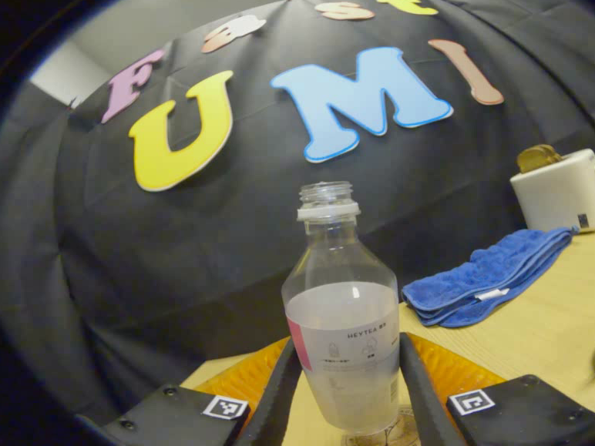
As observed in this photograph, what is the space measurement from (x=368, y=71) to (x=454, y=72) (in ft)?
0.775

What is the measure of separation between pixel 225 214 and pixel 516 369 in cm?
52.7

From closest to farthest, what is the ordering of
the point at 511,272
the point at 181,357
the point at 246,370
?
the point at 246,370, the point at 511,272, the point at 181,357

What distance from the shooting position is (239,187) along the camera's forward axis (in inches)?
18.67

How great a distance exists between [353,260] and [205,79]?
67.5 cm

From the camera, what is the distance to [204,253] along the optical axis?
0.477m

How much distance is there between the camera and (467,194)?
0.428 m

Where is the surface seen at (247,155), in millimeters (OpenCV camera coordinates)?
(-106, -152, 477)

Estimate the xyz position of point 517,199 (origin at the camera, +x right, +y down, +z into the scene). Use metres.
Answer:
(0.503, -0.066, 0.400)

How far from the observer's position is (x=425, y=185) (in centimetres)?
43.3

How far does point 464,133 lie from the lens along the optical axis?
419 millimetres

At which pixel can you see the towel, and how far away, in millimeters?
(489, 286), 276 millimeters

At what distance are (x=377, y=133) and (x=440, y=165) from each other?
0.153m

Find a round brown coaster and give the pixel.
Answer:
[388, 444]

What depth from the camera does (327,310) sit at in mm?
95

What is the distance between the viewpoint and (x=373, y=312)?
0.093 meters

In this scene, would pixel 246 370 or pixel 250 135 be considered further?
pixel 250 135

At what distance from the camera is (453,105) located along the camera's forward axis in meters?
0.420

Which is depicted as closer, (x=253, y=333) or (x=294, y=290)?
(x=294, y=290)
